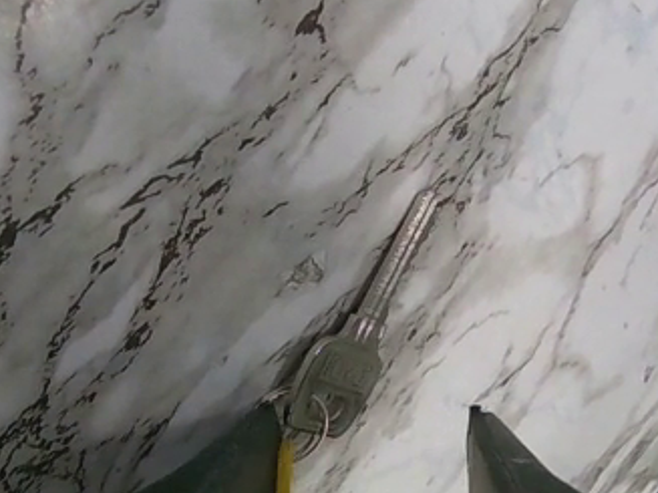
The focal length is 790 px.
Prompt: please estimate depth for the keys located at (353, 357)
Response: I'd say 15.8 centimeters.

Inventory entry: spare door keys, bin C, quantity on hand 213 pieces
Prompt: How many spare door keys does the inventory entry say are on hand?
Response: 213 pieces

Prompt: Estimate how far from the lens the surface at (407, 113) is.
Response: I'd say 14.4 centimeters.

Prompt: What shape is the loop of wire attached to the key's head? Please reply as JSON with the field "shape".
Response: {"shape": "ring"}

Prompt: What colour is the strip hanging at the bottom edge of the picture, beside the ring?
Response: Yellow

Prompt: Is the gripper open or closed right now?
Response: The gripper is open, with a gap between its two fingers.

